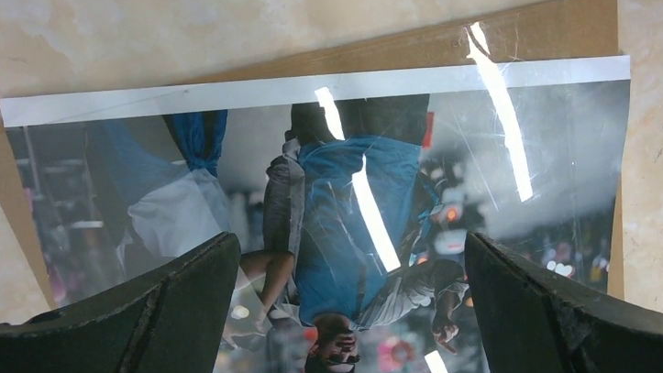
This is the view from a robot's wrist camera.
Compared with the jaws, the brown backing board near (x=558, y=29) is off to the right.
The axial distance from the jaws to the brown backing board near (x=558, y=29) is 16.4 centimeters.
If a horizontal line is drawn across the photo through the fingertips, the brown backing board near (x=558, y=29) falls above it.
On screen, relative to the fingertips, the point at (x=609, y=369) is lower.
